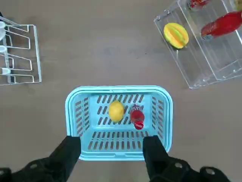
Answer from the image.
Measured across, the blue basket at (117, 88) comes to 231 millimeters.
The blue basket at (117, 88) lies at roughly 432 millimeters from the camera.
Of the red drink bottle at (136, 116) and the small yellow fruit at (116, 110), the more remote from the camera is the small yellow fruit.
